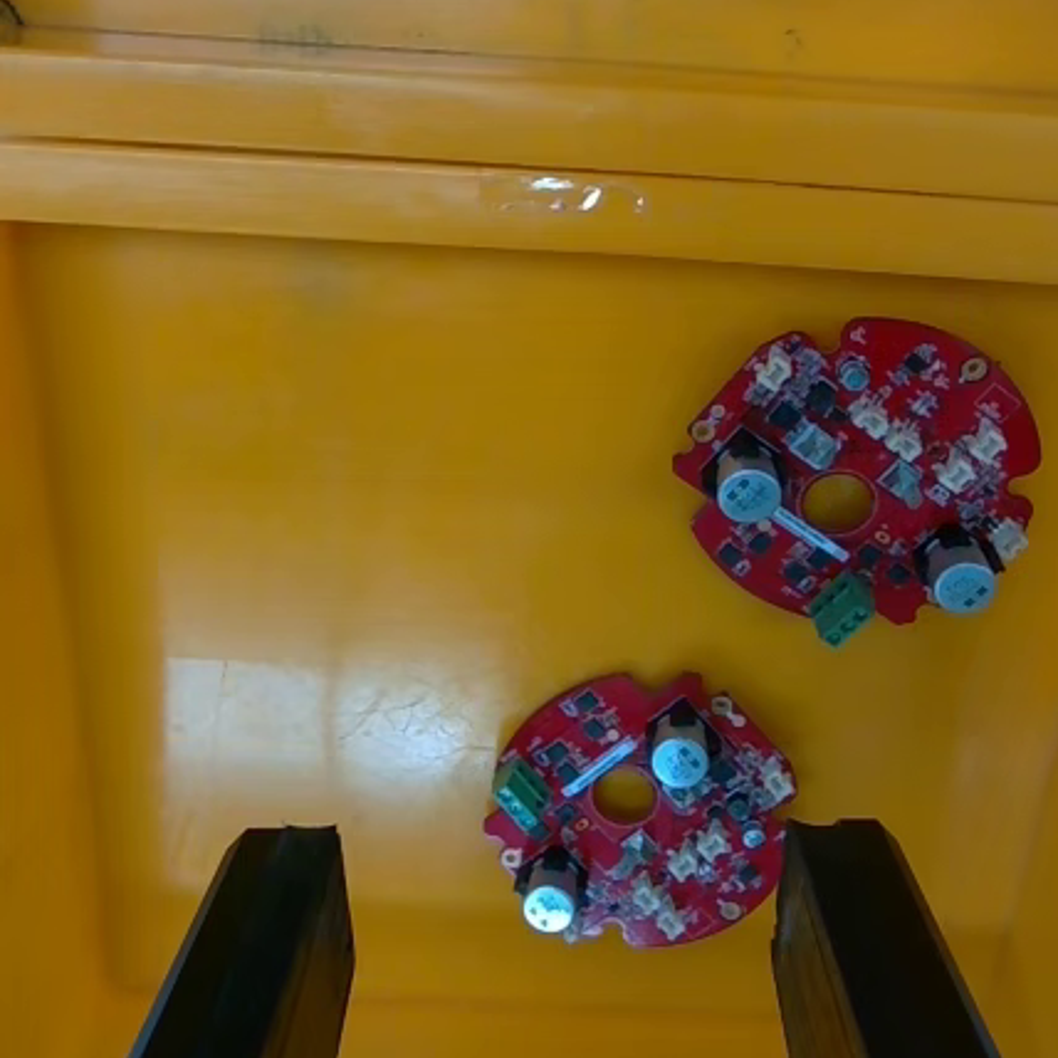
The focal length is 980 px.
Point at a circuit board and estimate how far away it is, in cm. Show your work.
Location: (710, 856)
Edge pixels: (546, 702), (738, 918)
Size in the image = √((738 − 546)² + (918 − 702)²) = 289 px
True size ≈ 9.2 cm
Distance from the camera = focal length × true size ÷ size in the image = 980 × 9.2 ÷ 289 = 31.2 cm
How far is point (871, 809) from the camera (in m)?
0.30
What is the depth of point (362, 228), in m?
0.18
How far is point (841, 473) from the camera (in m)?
0.26
